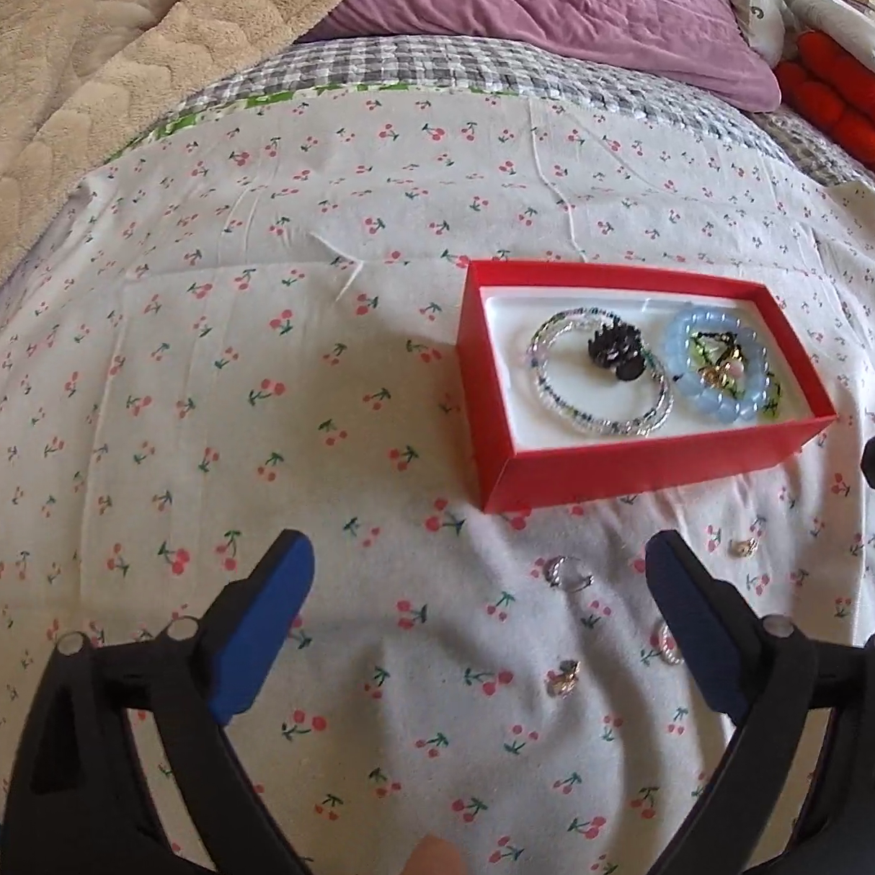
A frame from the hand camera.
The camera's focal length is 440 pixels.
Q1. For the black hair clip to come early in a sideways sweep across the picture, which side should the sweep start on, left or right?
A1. right

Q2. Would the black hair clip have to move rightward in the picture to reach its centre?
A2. no

